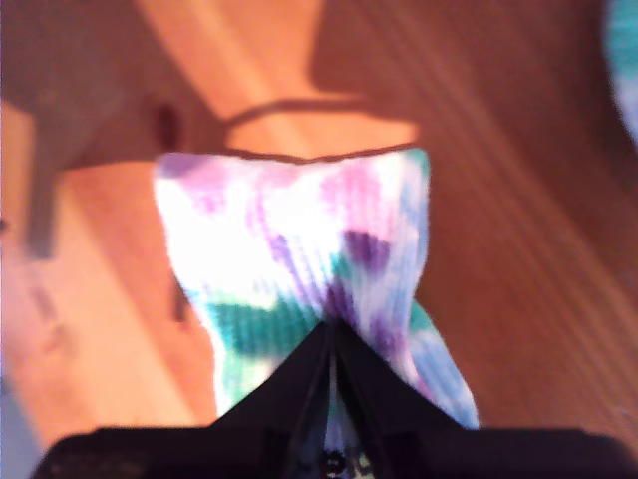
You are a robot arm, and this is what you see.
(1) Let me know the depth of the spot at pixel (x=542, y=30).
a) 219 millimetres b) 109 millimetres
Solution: b
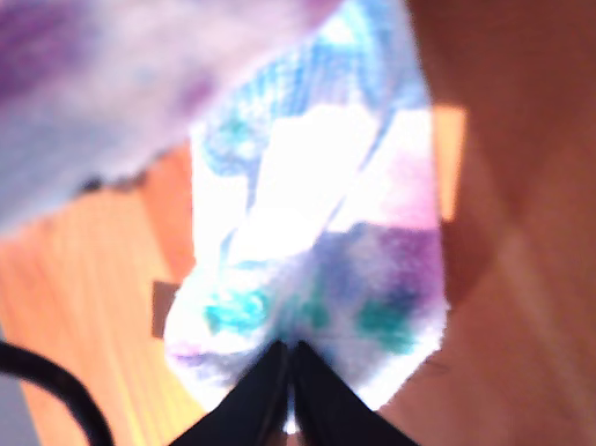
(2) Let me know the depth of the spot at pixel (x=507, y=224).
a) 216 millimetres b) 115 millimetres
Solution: b
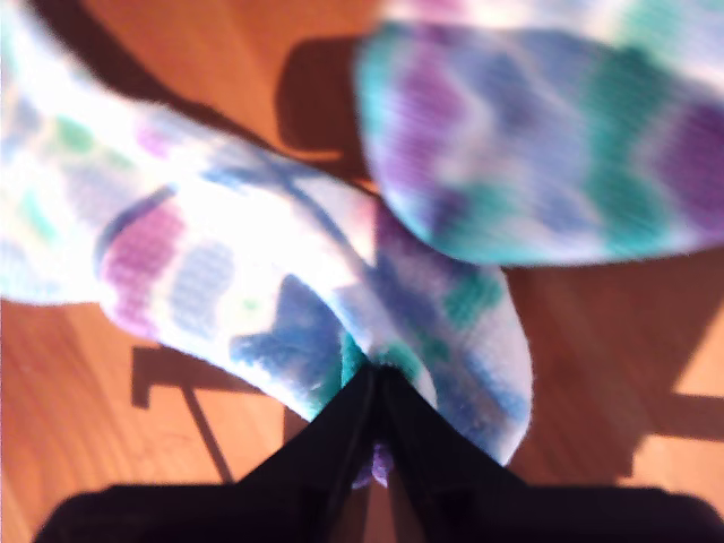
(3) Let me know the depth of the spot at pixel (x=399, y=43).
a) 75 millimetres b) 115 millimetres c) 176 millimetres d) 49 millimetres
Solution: b
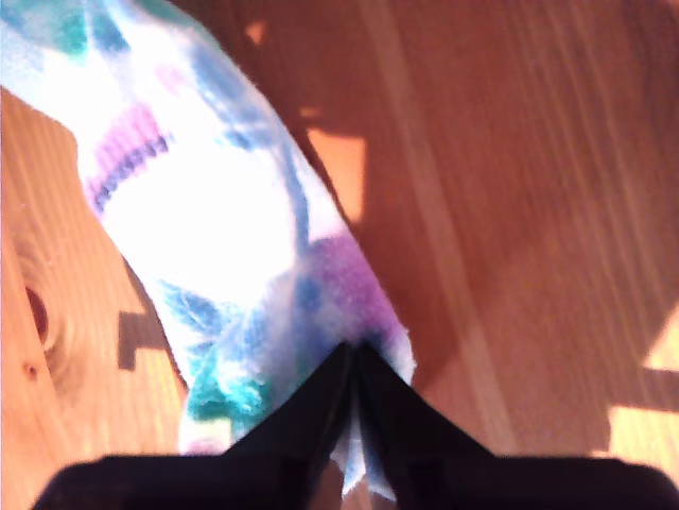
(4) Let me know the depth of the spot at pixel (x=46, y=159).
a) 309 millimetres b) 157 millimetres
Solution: b
